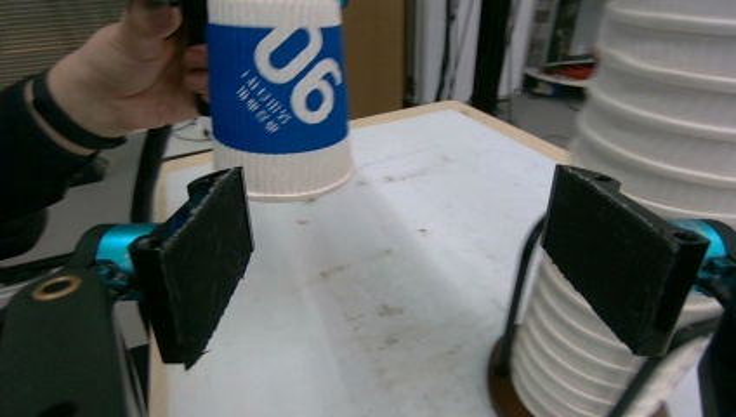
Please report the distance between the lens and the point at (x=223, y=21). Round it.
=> 6 inches.
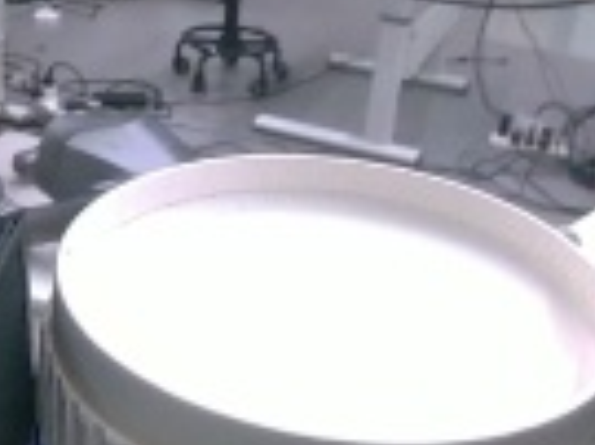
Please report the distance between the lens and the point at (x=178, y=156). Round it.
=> 83 inches.
